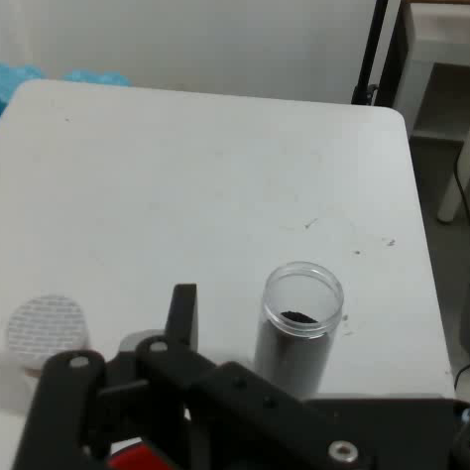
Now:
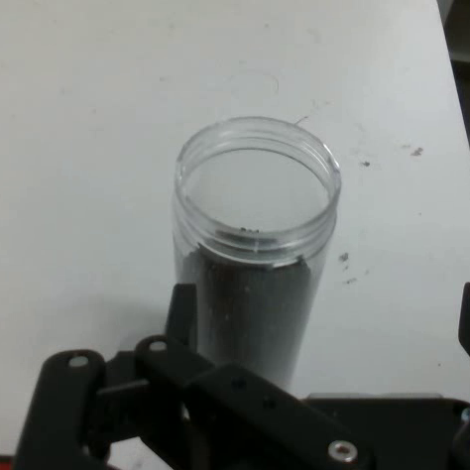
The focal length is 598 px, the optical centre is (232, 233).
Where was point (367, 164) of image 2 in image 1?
[358, 252]
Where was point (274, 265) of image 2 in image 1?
[310, 337]
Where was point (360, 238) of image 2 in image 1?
[354, 305]
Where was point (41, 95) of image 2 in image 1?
[137, 207]
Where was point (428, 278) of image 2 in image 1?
[398, 330]
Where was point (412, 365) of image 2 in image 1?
[388, 386]
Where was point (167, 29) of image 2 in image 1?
[216, 153]
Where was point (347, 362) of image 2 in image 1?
[349, 385]
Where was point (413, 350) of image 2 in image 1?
[389, 377]
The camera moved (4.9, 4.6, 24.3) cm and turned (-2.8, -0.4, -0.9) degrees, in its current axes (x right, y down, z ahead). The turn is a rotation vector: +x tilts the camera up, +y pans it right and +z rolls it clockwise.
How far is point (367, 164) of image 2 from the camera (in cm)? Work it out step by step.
Same point in image 1: (358, 252)
Lens distortion: small
Without the rotation = (358, 252) rotated by (2.8, 0.4, 0.9) degrees = (362, 225)
Parallax in y = 225 - 164 = 61 px
Pixels from centre = 225 - 233 = -8 px
Depth = (focal length * move down - pixels from centre * move ahead) / parallax = (598 * 4.6 - (-8) * 24.3) / 61 = (2750.8 - (-194.4)) / 61 = 2945.2 / 61 = 48.3 cm
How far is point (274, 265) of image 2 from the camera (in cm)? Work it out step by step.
Same point in image 1: (310, 337)
Lens distortion: small
Without the rotation = (310, 337) rotated by (2.8, 0.4, 0.9) degrees = (312, 308)
Parallax in y = 308 - 265 = 43 px
Pixels from centre = 308 - 233 = 75 px
Depth = (focal length * move down - pixels from centre * move ahead) / parallax = (598 * 4.6 - 75 * 24.3) / 43 = (2750.8 - 1822.5) / 43 = 928.3 / 43 = 21.6 cm
